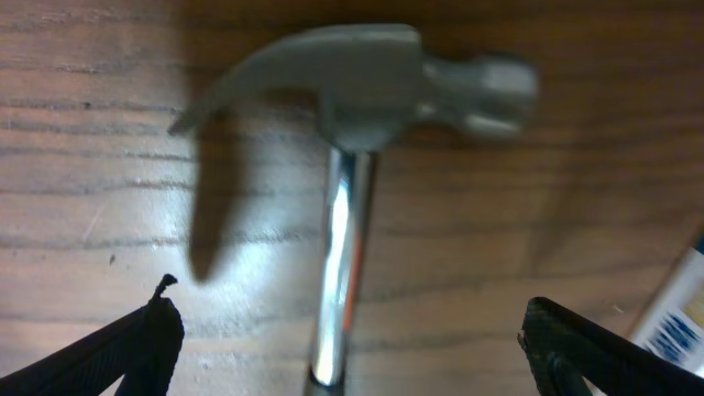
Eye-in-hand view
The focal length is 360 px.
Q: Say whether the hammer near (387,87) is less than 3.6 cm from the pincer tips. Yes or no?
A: no
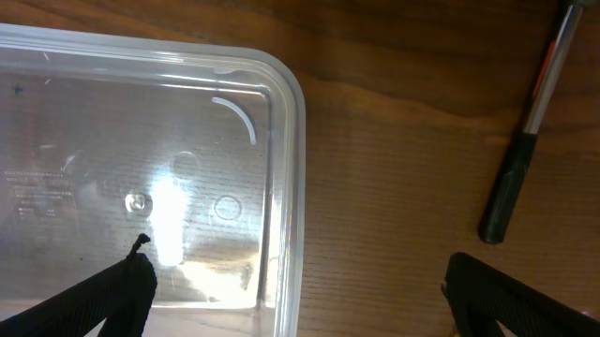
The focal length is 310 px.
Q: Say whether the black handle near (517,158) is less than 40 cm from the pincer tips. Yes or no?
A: yes
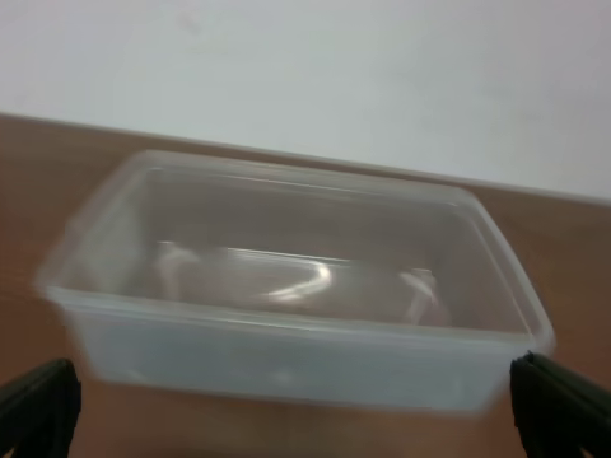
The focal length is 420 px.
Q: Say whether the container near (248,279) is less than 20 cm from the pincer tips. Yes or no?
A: no
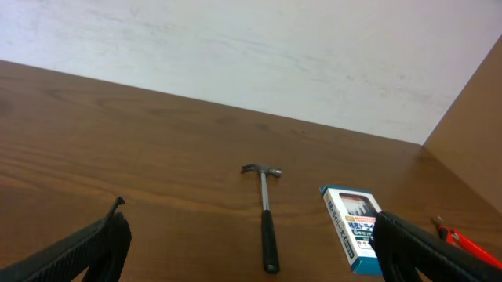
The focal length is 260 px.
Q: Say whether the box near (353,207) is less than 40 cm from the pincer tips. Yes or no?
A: yes
